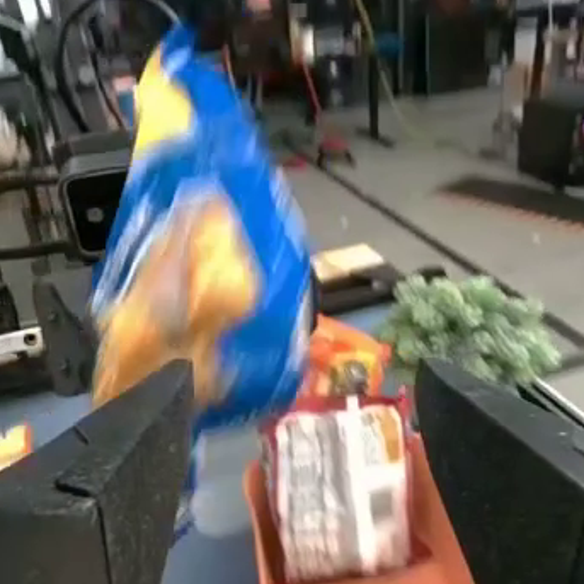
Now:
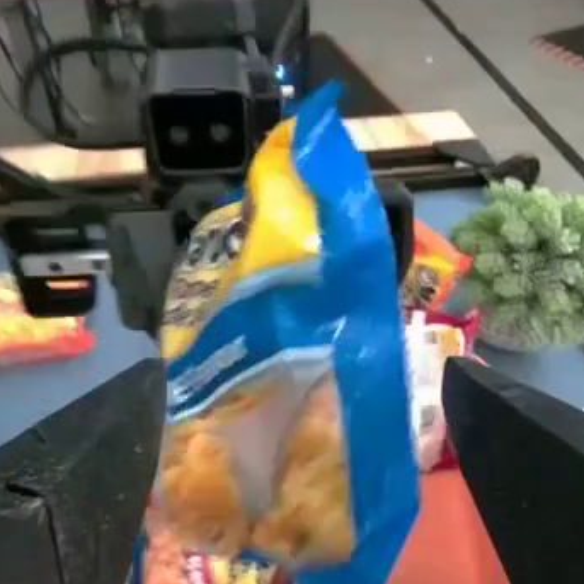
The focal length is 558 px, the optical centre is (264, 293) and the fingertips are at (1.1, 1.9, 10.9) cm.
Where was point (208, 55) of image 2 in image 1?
[112, 154]
